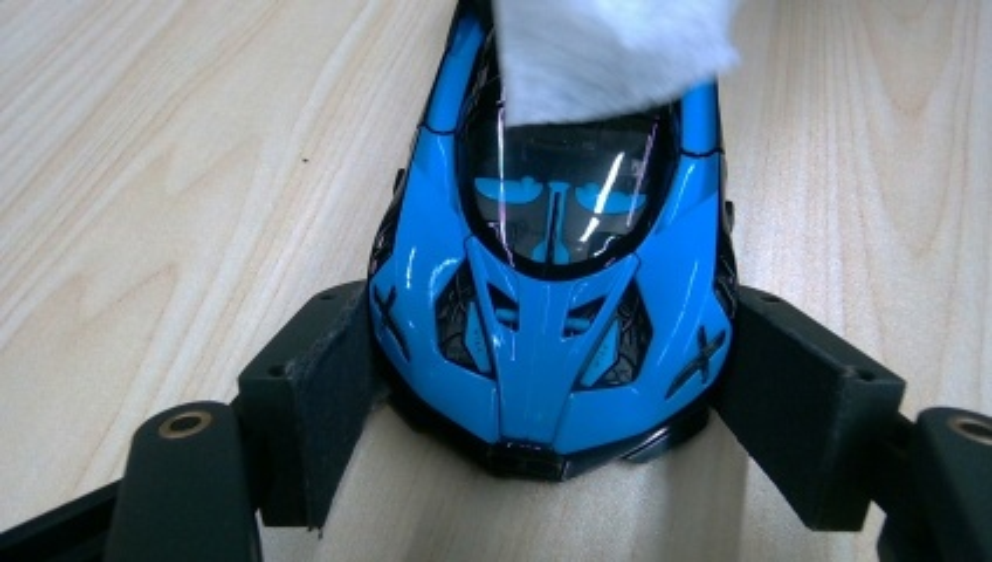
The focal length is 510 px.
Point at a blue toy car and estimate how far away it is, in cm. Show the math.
Pixel: (553, 275)
Opposite edges: (390, 208), (731, 319)
Apparent size = sqrt((731 - 390)^2 + (319 - 208)^2) = 359 px
Actual size: about 5.9 cm
Depth = focal length * actual size / apparent size = 510 * 5.9 / 359 = 8.4 cm
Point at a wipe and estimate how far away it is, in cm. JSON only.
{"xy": [600, 57], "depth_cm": 9.5}
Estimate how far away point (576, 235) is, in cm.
8.3
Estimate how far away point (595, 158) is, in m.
0.085
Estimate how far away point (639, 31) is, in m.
0.093
